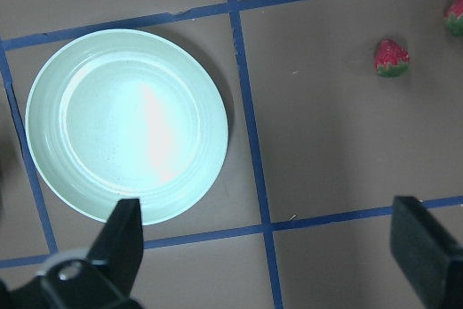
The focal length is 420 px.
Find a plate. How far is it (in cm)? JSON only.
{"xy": [127, 118], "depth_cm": 42.3}
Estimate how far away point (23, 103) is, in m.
0.427
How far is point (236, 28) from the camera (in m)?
0.408
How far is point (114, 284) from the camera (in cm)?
10.8
